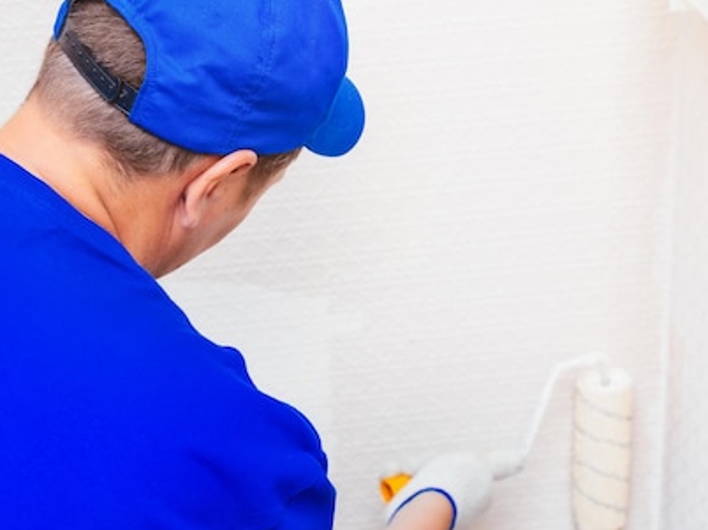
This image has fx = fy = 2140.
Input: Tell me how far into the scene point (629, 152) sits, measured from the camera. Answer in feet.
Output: I'd estimate 6.3 feet.
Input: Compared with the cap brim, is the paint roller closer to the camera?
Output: no
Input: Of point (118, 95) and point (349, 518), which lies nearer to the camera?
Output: That's point (118, 95).
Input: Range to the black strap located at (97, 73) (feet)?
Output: The black strap located at (97, 73) sits about 4.6 feet away.
